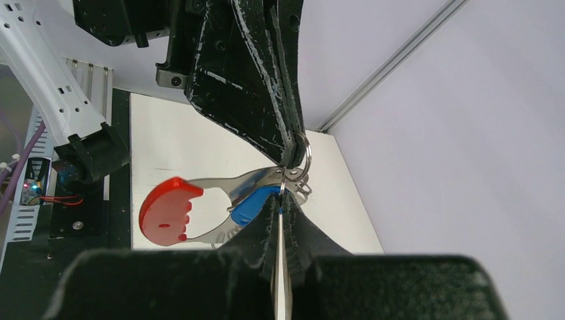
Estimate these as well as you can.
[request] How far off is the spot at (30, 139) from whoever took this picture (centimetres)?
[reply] Looks like 49.2 cm.
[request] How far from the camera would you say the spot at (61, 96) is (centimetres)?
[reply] That's 39.0 cm.
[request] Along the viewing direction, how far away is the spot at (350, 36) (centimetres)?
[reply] Depth: 77.5 cm.
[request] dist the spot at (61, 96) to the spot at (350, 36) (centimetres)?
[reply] It's about 67.0 cm.
